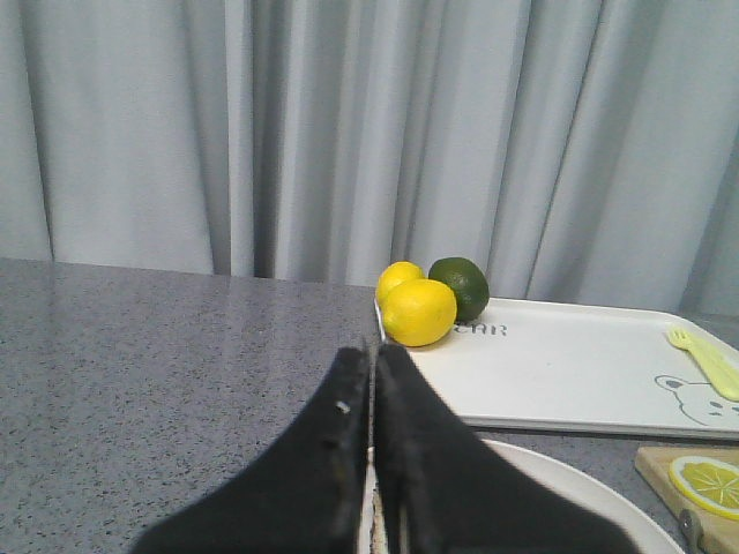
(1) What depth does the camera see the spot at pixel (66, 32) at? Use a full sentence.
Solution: The spot at pixel (66, 32) is at a depth of 26.0 in.
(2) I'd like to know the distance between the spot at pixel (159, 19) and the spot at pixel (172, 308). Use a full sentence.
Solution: Measured point to point, the spot at pixel (159, 19) and the spot at pixel (172, 308) are 12.8 in apart.
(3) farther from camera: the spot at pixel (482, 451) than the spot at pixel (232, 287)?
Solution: no
